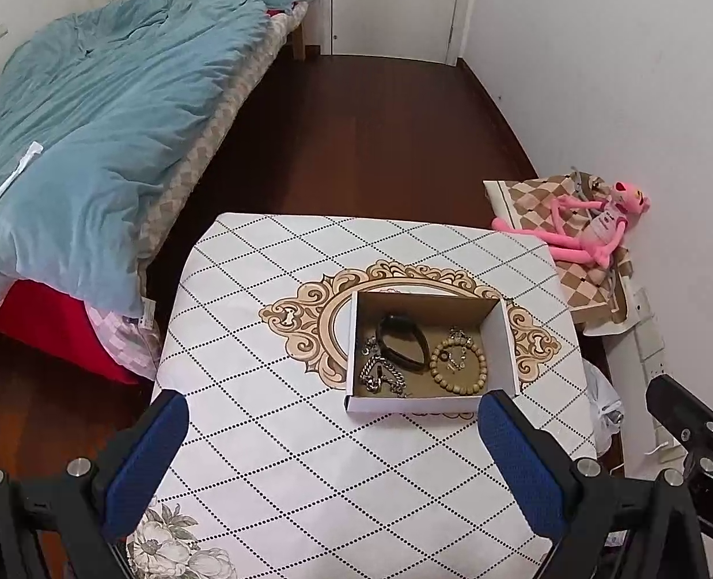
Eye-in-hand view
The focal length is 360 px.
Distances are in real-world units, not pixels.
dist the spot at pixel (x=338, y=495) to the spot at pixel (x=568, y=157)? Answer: Close to 122.4 centimetres.
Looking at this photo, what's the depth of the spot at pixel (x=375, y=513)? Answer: I'd estimate 31.7 centimetres.
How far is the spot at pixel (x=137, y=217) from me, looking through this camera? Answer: Approximately 44.7 centimetres.
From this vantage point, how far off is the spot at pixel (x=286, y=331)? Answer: Depth: 42.8 centimetres.
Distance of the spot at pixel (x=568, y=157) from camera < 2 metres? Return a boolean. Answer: True
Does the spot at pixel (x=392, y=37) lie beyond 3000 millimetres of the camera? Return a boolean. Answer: False
